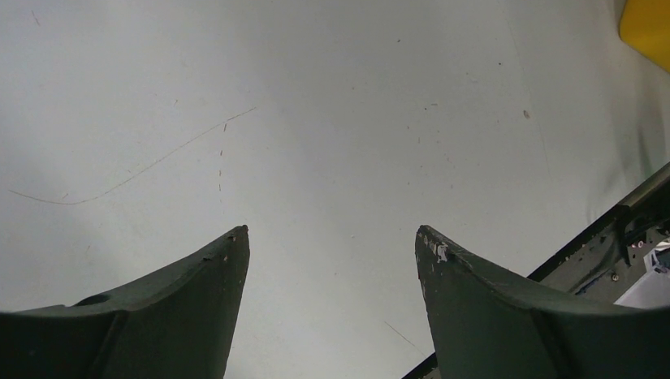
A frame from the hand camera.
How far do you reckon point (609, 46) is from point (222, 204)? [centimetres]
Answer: 47.9 cm
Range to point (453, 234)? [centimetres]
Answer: 36.5 cm
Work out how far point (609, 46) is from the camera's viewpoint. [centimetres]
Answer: 41.7 cm
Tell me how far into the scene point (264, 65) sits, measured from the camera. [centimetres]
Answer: 26.9 cm
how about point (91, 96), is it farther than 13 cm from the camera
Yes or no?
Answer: yes
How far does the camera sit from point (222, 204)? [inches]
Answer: 10.7 in
